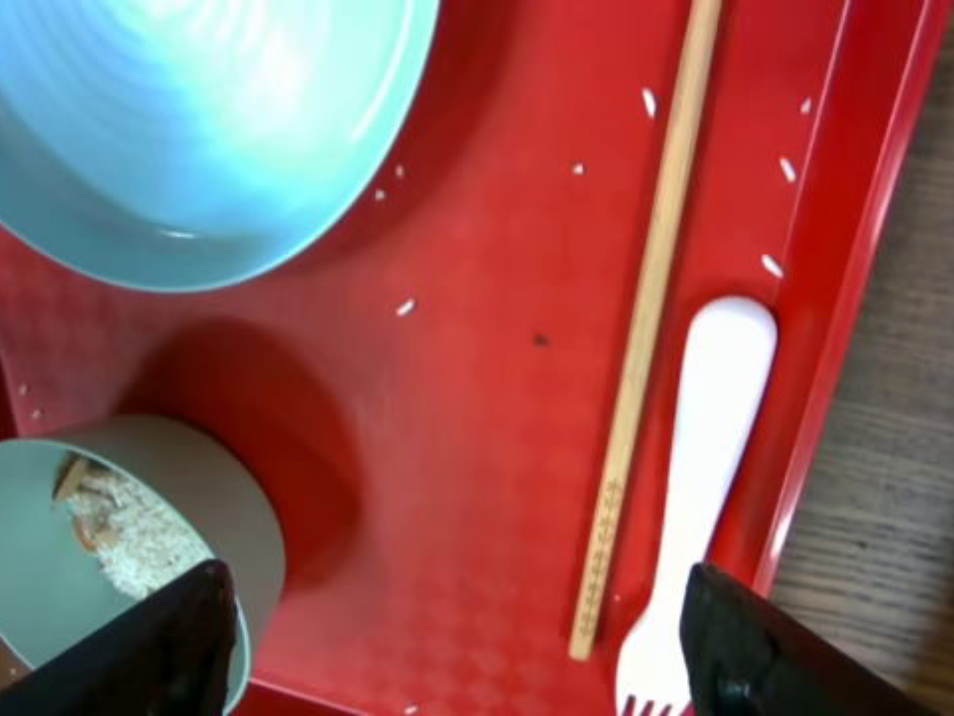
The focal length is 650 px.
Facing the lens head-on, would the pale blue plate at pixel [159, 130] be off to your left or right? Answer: right
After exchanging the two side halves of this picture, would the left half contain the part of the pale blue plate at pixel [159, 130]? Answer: no
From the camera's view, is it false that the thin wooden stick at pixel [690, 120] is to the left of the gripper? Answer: yes
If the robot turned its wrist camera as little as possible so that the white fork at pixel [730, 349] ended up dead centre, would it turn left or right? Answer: right
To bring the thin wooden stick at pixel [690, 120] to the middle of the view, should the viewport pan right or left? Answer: right
